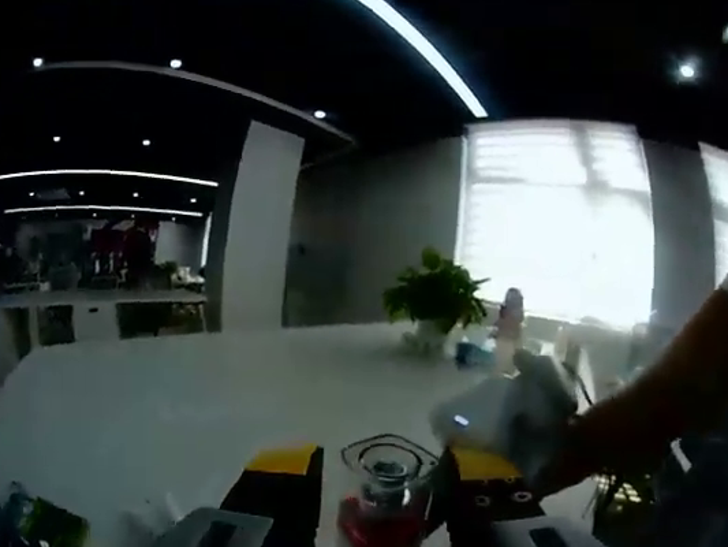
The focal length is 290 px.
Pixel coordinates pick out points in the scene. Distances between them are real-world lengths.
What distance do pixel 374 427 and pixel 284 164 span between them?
2.885 metres

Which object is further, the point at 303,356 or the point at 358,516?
the point at 303,356

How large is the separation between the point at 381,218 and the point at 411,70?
1.501 m

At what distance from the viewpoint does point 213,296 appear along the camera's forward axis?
2.545 m

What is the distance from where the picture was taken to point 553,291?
1.844m

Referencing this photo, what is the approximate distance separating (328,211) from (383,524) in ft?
11.369

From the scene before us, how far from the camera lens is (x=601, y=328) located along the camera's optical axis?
154.7 centimetres

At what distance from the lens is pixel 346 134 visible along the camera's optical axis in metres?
2.956

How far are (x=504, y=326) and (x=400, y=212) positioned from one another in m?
2.088

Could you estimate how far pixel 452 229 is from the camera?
7.920 feet

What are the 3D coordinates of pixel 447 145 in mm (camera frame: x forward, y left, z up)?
(2508, -763, 1252)

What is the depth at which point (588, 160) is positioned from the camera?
5.453ft

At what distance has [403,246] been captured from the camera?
2.697 m

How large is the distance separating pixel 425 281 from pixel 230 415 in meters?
0.785

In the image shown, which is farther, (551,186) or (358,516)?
(551,186)

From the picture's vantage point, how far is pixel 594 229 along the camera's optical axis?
5.390 ft

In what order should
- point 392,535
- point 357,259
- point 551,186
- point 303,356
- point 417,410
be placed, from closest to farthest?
point 392,535 < point 417,410 < point 303,356 < point 551,186 < point 357,259

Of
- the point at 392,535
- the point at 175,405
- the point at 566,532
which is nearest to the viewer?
the point at 566,532

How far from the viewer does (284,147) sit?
2.774m

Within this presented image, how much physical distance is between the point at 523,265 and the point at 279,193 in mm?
2360

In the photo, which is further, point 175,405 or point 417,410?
point 417,410

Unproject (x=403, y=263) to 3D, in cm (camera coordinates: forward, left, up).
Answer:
(268.6, -36.7, 9.7)

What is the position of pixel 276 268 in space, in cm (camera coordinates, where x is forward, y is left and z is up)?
(284.4, 88.4, 6.4)
